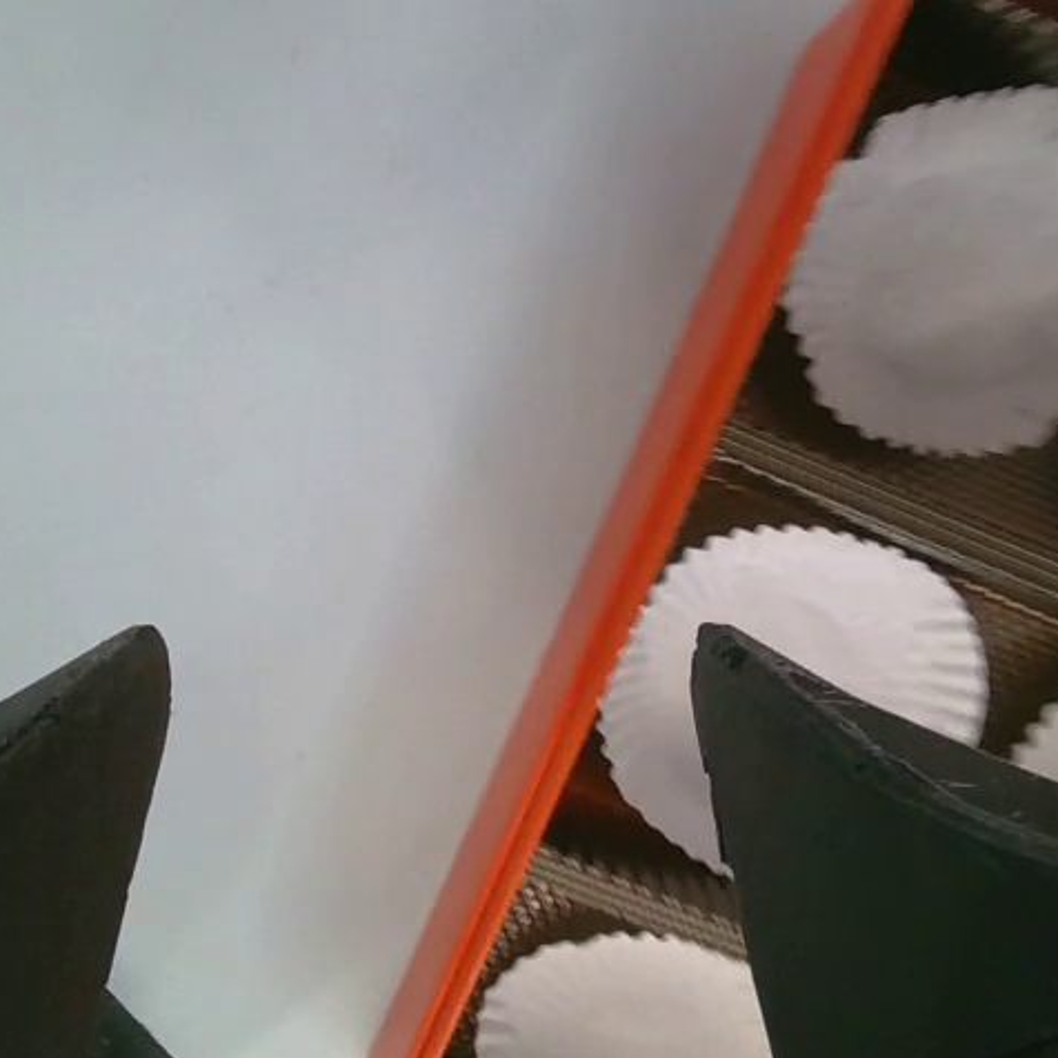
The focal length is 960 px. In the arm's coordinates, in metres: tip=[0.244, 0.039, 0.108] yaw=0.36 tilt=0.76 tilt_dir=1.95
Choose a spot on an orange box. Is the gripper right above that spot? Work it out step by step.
Orange box: pixel (692, 445)
Spot straight below the gripper: (441, 558)
Offset right in the image ≈ 0.056 m
Offset up in the image ≈ 0.030 m
Image right, in the arm's axes = (cos(yaw), sin(yaw)) = (cos(0.36), sin(0.36)) = (0.936, 0.352)
Image up, in the arm's axes = (-sin(yaw), cos(yaw)) = (-0.352, 0.936)
Move = offset right · image right + offset up · image up = 0.056 · (0.936, 0.352) + 0.030 · (-0.352, 0.936) = (0.042, 0.048) m
Target = tip + move = (0.244, 0.039) + (0.042, 0.048) = (0.286, 0.087) m
Length of the move = √(0.042² + 0.048²) = 0.064 m
Lined up (within 0.02 m)? 0.064 ≥ 0.02, so no
